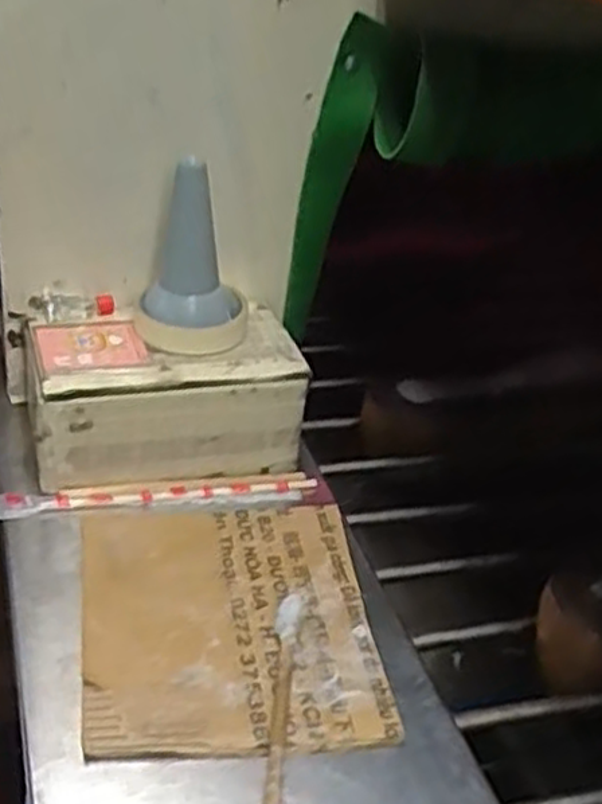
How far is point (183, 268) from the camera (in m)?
0.61
